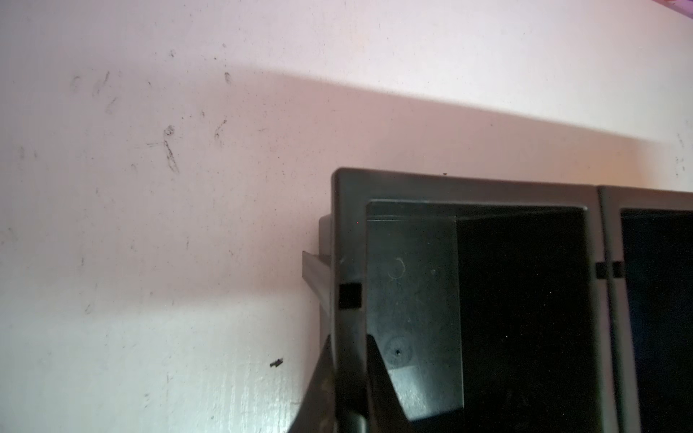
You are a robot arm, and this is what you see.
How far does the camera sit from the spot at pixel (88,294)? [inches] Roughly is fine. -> About 4 in.
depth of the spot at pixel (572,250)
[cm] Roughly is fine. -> About 11 cm.
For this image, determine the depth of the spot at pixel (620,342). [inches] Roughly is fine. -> About 4 in.
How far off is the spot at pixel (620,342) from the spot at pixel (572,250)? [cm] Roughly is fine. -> About 4 cm.
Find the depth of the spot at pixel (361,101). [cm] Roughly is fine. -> About 16 cm.
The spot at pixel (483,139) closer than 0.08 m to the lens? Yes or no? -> No.
